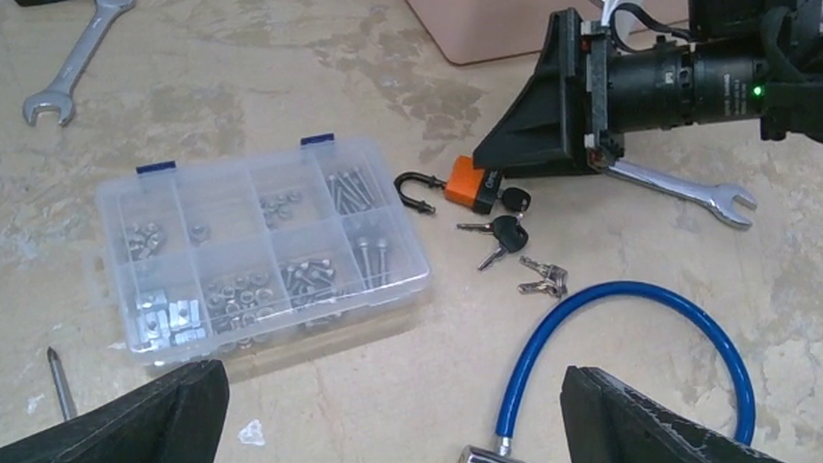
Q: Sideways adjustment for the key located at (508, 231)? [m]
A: 0.077 metres right
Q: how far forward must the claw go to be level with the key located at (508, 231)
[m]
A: 0.273 metres
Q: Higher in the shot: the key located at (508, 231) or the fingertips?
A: the key located at (508, 231)
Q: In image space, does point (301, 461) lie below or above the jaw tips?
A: below
